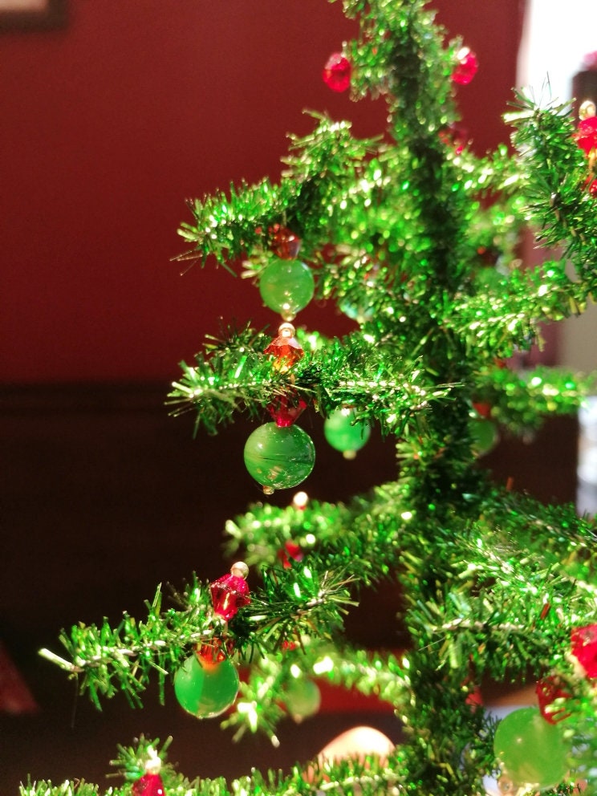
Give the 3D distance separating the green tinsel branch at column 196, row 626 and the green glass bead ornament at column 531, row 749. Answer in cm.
4.7

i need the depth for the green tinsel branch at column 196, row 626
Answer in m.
0.120

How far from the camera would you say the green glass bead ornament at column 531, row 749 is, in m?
0.118

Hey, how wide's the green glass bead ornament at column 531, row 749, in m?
0.009

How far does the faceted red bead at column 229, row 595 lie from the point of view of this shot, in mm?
122

